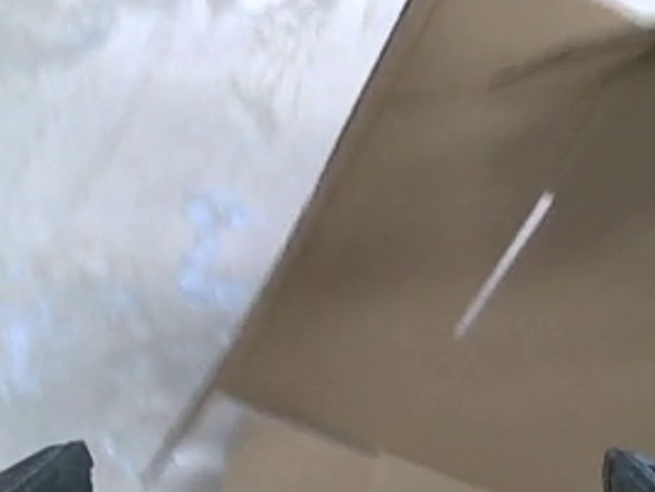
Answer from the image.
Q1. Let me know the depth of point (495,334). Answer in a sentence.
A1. That's 32.4 cm.

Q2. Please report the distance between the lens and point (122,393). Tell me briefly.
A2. Approximately 37.6 cm.

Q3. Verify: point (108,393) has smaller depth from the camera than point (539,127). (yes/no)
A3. no

